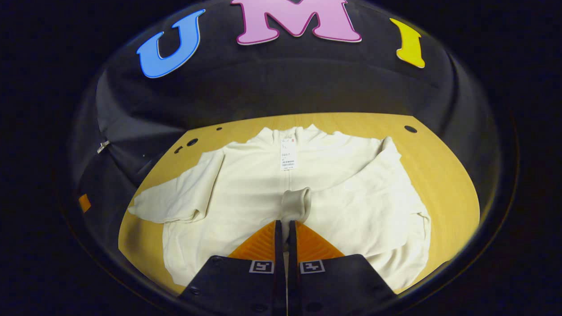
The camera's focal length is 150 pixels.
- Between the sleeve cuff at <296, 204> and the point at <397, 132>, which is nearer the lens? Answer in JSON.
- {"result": "sleeve cuff at <296, 204>"}
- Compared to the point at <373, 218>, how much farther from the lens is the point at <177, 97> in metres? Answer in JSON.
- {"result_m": 0.235}
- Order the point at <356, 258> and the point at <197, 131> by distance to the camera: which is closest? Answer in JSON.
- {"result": "point at <356, 258>"}
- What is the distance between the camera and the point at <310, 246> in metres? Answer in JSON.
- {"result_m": 0.084}
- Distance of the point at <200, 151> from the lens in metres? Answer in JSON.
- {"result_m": 0.421}
